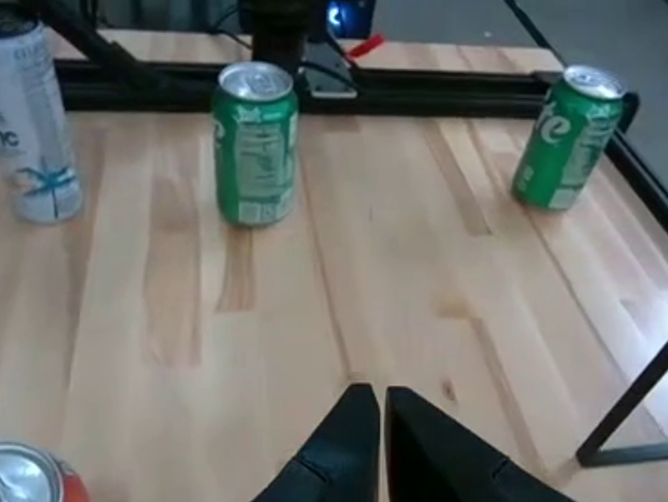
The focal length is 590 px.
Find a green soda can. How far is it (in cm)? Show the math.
Position in the image: (576, 127)
Opposite edges: (537, 125), (599, 153)
Size in the image = sqrt((599 - 537)**2 + (153 - 125)**2) = 68 px
True size ~ 6.1 cm
Distance = focal length * true size / size in the image = 590 * 6.1 / 68 = 52.9 cm
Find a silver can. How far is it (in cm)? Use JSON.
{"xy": [0, 37], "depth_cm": 37.7}
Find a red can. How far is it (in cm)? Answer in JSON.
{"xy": [0, 492], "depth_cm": 21.8}
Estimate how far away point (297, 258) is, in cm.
49.4
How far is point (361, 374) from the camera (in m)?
0.423
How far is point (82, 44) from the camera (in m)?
0.550
